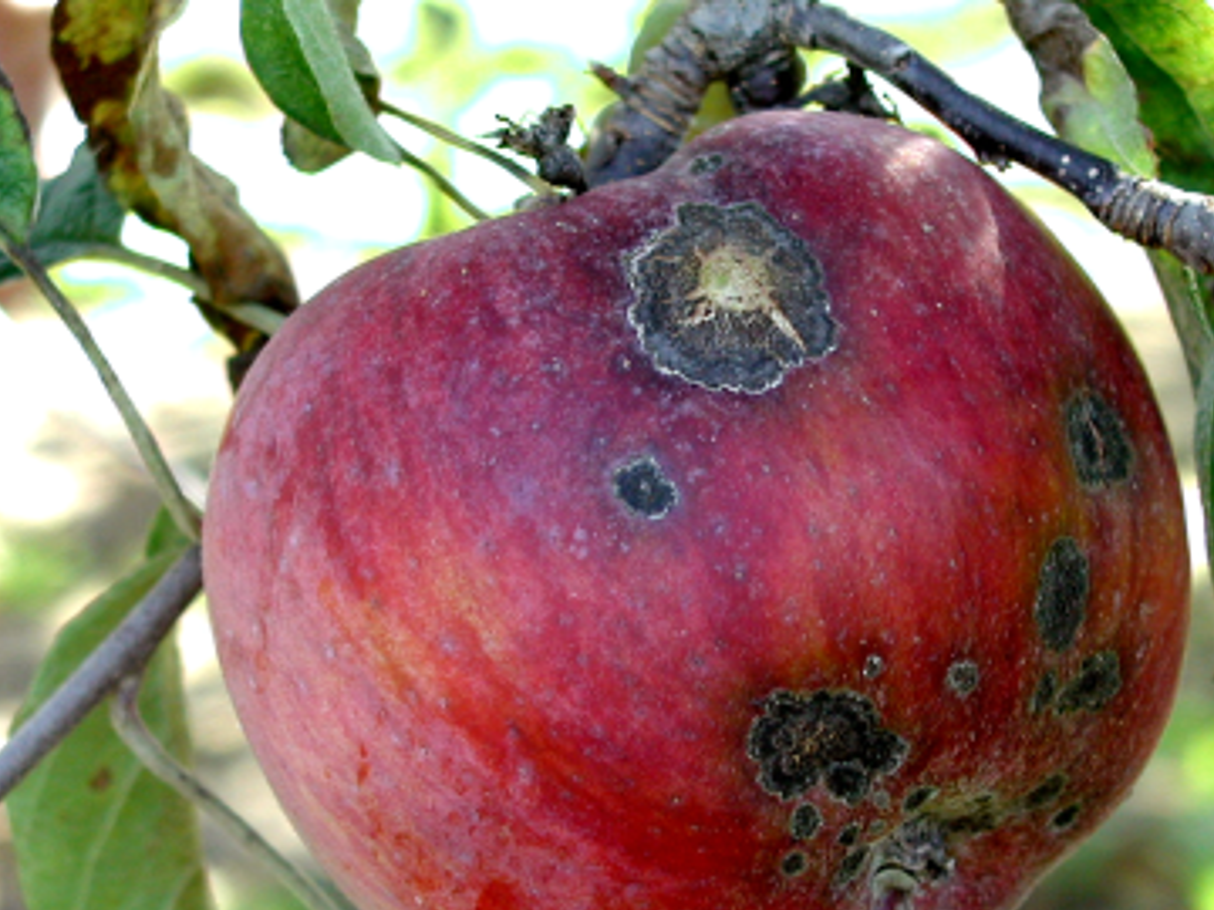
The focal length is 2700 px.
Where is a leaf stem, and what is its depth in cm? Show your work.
Location: (112, 389)
Opposite edges: (5, 237), (197, 537)
Apparent size = sqrt((197 - 5)^2 + (537 - 237)^2) = 356 px
Real size ≈ 3.1 cm
Depth = focal length * real size / apparent size = 2700 * 3.1 / 356 = 23.5 cm
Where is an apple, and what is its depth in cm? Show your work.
Location: (706, 591)
Opposite edges: (268, 766), (1151, 402)
Apparent size = sqrt((1151 - 268)^2 + (766 - 402)^2) = 955 px
Real size ≈ 6.9 cm
Depth = focal length * real size / apparent size = 2700 * 6.9 / 955 = 19.5 cm
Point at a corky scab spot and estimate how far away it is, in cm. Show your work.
Location: (730, 298)
Opposite edges: (628, 254), (834, 345)
Apparent size = sqrt((834 - 628)^2 + (345 - 254)^2) = 225 px
Real size ≈ 1.6 cm
Depth = focal length * real size / apparent size = 2700 * 1.6 / 225 = 19.2 cm
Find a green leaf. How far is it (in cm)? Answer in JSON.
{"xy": [136, 894], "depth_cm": 26.2}
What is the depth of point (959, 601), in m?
0.194
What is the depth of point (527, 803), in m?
0.192
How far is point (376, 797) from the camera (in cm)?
19.6
